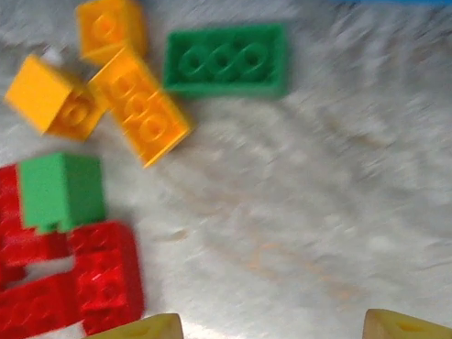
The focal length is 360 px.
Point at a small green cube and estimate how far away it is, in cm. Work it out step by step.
Position in the image: (60, 189)
Opposite edges: (57, 152), (66, 232)
Apparent size = √((66 - 57)² + (232 - 152)²) = 81 px
True size ≈ 4.5 cm
Depth = focal length · true size / apparent size = 360 · 4.5 / 81 = 20.0 cm
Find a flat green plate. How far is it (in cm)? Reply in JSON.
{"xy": [225, 60], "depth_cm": 18.9}
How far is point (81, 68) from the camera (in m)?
0.234
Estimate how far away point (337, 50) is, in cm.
19.0
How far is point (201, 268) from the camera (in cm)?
20.7
